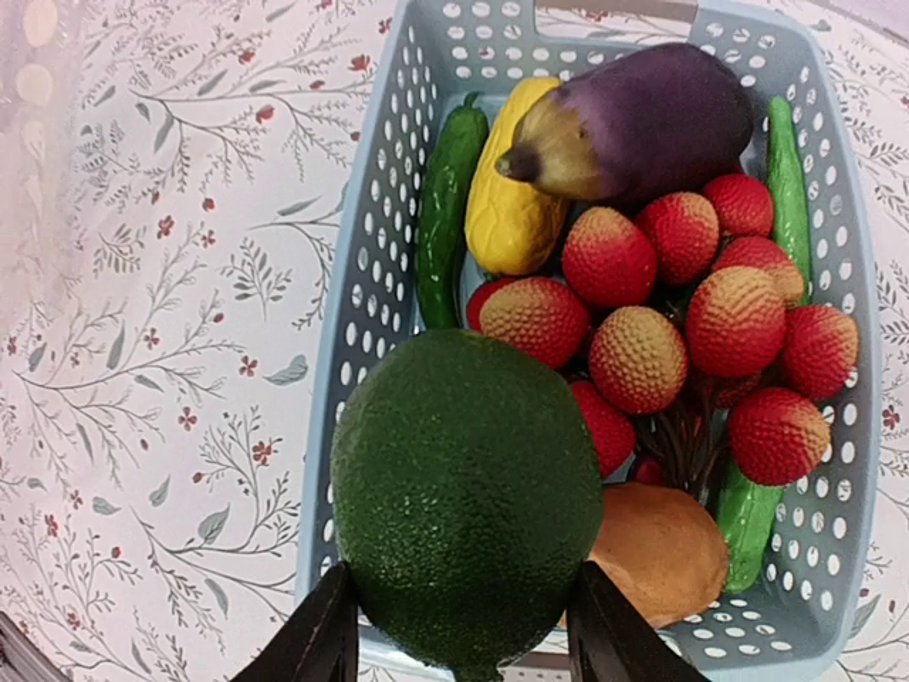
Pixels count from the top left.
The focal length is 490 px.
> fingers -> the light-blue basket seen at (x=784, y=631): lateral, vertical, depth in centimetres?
right: 13.2 centimeters, down: 8.0 centimeters and forward: 1.3 centimeters
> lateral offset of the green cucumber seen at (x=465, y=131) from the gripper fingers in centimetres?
right: 0.4 centimeters
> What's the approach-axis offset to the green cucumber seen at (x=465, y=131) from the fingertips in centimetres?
about 19.3 centimeters
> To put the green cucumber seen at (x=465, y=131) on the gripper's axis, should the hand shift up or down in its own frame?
up
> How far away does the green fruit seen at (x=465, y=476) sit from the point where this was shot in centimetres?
about 8.1 centimeters
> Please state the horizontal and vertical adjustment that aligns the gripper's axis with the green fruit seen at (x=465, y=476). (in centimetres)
right: 0.0 centimeters and up: 3.1 centimeters
